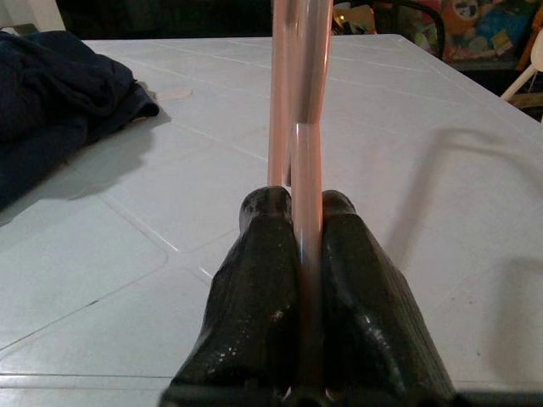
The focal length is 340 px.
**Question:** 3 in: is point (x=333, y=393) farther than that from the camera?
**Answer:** Nope

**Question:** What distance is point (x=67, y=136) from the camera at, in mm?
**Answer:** Approximately 294 mm.

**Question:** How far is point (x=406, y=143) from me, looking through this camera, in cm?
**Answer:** That's 32.8 cm.

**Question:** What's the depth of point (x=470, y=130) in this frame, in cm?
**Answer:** It's about 35.3 cm away.

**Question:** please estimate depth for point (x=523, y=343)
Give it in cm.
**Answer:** The depth is 15.6 cm.

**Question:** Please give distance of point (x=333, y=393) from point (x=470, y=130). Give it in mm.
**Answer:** Just about 365 mm.

